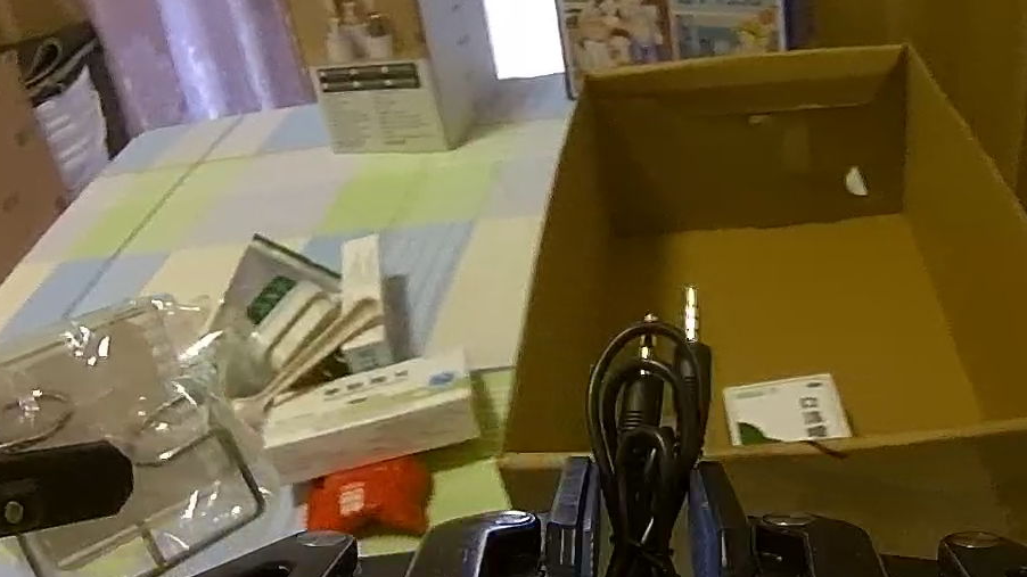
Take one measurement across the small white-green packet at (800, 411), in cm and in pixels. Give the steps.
True span ≈ 5.7 cm
Endpoints: (727, 422), (842, 405)
Apparent span = √((842 - 727)² + (422 - 405)²) = 116 px
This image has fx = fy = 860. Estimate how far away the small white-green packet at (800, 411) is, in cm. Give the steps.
Depth = focal length · true span / apparent span = 860 · 5.7 / 116 = 42.3 cm
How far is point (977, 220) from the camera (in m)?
0.410
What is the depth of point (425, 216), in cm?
66.5
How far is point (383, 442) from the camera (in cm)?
42.7
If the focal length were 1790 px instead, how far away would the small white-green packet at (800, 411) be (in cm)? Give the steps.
Depth = focal length · true span / apparent span = 1790 · 5.7 / 116 = 88.0 cm
